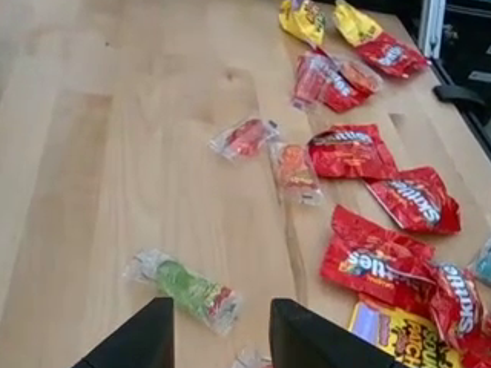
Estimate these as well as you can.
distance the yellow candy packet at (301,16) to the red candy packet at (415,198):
29.2 centimeters
